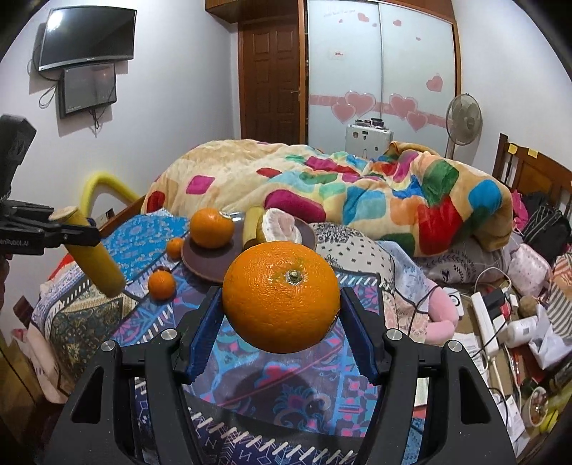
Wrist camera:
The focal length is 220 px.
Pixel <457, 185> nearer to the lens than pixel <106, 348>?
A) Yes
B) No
B)
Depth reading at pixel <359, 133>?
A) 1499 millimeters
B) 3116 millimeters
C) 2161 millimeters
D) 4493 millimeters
A)
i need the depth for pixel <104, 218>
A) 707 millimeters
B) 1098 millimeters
B)
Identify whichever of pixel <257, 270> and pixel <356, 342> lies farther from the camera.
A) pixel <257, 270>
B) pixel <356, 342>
A)
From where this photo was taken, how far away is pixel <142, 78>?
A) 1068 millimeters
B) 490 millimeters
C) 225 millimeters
A)
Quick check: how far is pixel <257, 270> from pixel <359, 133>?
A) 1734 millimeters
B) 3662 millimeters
A)
